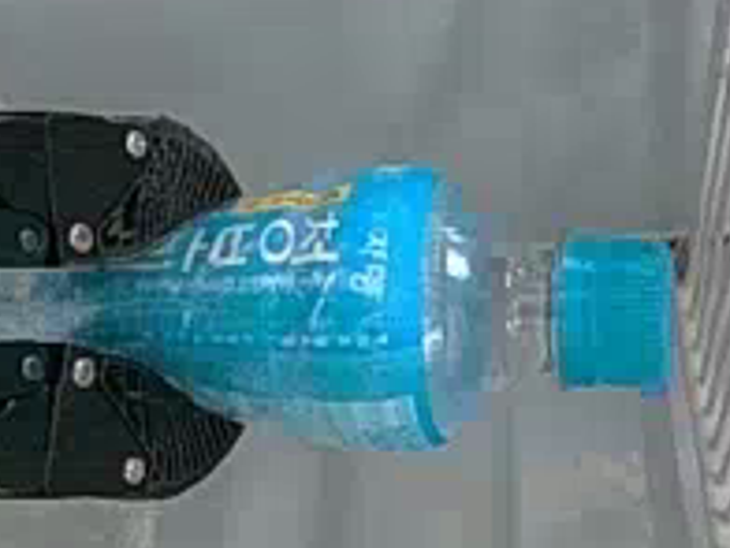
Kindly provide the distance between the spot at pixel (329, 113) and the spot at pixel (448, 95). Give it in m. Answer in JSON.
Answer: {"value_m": 0.050}
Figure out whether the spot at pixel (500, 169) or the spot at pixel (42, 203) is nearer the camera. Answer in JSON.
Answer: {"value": "spot at pixel (42, 203)"}
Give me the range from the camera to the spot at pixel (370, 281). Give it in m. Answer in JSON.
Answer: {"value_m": 0.124}
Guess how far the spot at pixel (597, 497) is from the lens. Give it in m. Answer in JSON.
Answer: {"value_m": 0.386}
